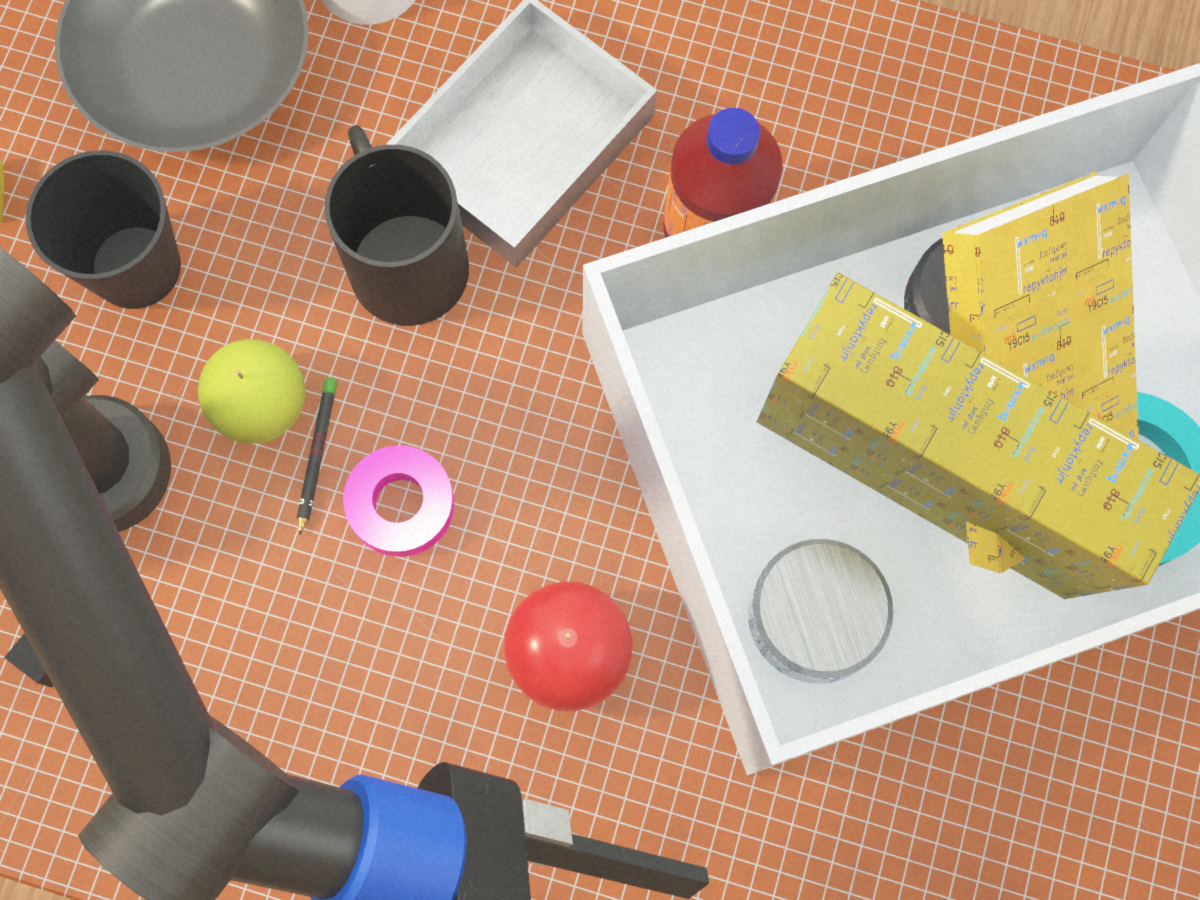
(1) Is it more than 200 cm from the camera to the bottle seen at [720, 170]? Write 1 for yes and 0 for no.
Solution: 0
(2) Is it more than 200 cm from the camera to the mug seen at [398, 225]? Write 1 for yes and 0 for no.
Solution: 0
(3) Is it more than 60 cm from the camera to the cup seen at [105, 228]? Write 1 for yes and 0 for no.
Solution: 1
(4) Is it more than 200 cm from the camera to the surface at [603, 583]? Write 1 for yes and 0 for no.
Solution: 0
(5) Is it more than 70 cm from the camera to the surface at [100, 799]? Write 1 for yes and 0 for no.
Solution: 1
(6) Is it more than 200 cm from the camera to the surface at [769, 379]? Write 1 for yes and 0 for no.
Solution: 0
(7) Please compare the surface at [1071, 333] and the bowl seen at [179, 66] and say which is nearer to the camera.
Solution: The surface at [1071, 333].
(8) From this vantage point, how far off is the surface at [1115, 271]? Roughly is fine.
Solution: 87 cm.
